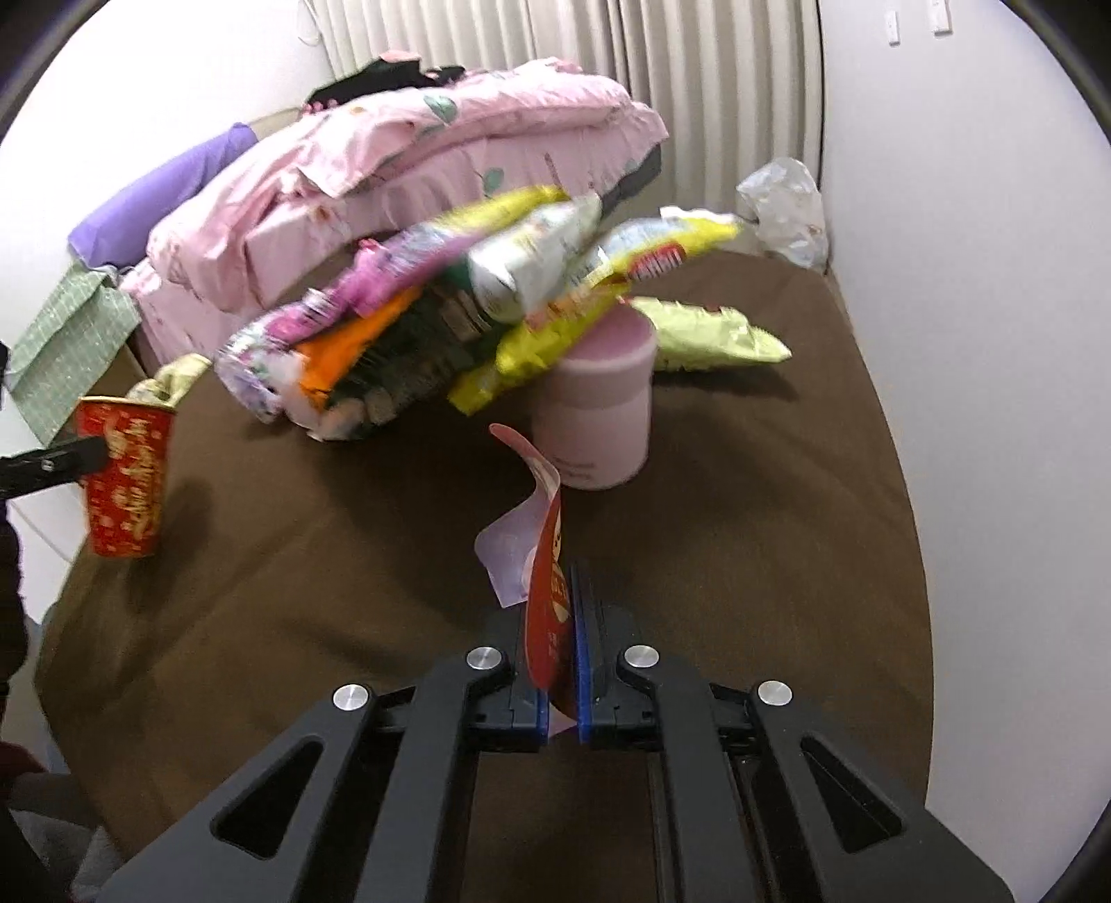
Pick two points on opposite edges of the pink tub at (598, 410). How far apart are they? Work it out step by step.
True span ≈ 4.6 cm
Opposite edges: (532, 391), (651, 400)
Span in the image = √((651 − 532)² + (400 − 391)²) = 119 px
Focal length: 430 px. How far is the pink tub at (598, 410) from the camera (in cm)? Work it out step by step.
Distance from the camera = focal length × true span ÷ span in the image = 430 × 4.6 ÷ 119 = 16.6 cm
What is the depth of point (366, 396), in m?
0.20
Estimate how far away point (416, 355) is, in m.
0.16
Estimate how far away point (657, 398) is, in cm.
21.9
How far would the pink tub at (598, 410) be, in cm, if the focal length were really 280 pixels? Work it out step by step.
Distance from the camera = focal length × true span ÷ span in the image = 280 × 4.6 ÷ 119 = 10.8 cm
